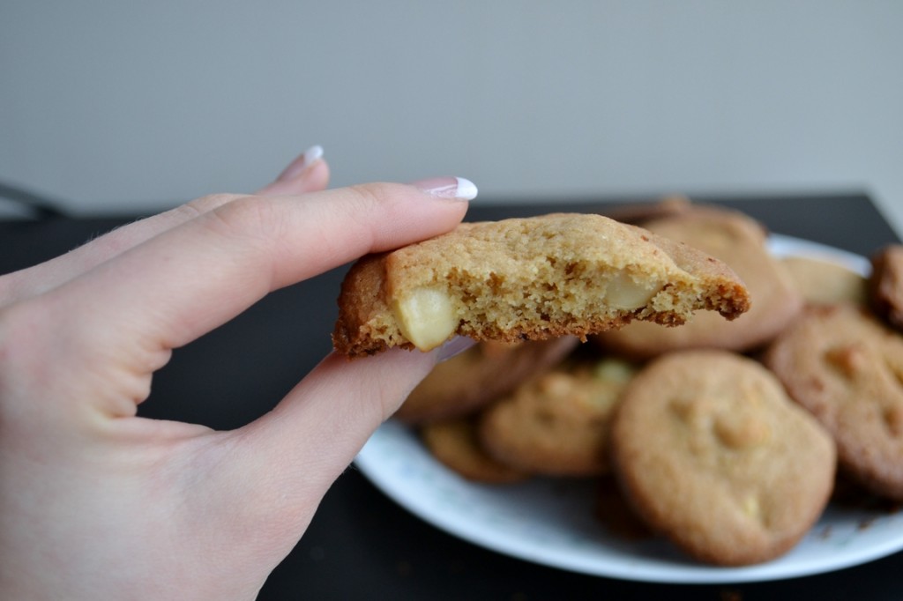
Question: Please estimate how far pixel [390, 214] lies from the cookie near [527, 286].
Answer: My estimate is 2.8 centimeters.

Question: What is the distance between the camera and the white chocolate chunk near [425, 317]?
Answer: Looks like 20.4 centimeters.

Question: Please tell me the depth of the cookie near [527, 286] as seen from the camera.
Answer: Close to 20.4 centimeters.

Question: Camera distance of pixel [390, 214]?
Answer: It's roughly 20.7 centimeters from the lens.

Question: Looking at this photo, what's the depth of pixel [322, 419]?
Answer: Approximately 19.5 centimeters.

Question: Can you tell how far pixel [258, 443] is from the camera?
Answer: 18.7 centimeters.

